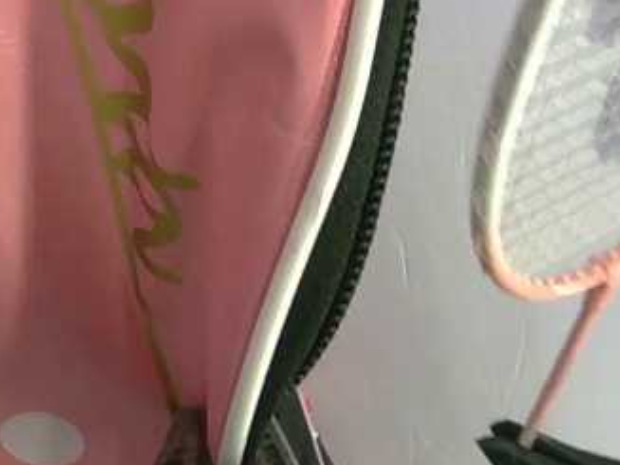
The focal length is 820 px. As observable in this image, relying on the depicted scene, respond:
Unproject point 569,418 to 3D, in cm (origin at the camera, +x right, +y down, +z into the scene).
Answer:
(25.5, 18.5, 82.0)

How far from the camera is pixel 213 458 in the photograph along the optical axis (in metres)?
0.111

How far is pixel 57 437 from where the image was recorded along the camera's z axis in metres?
0.164

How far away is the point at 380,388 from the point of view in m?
0.882

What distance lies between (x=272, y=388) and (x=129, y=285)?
5.1cm

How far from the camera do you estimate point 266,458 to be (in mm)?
110

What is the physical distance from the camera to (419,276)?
2.813 ft

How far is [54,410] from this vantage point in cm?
16.3

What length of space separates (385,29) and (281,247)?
0.099ft

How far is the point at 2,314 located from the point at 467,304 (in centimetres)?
72.0

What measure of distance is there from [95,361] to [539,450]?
1.092 feet

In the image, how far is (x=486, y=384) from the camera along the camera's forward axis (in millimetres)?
843

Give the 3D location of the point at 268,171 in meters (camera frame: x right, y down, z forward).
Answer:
(-0.006, -0.008, 0.113)

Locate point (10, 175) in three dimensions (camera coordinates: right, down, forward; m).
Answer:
(-0.057, -0.011, 0.153)

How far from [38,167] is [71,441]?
56 mm

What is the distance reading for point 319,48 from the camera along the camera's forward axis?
10.6cm

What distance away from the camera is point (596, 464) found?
1.399 feet
